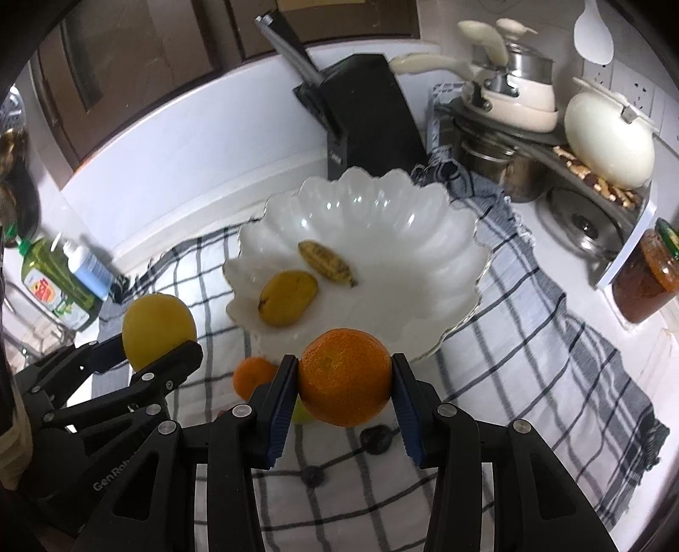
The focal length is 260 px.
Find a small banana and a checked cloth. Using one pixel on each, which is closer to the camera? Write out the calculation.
Small banana: pixel (327, 261), depth ≈ 29.8 cm
Checked cloth: pixel (531, 340), depth ≈ 23.4 cm
Compare the depths: 23.4 < 29.8
Answer: checked cloth
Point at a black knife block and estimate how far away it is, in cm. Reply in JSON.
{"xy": [369, 115], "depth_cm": 29.9}
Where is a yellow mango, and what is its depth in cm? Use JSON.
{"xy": [289, 297], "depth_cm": 26.6}
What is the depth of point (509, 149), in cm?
29.2
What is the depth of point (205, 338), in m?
0.304
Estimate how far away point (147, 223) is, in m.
0.398
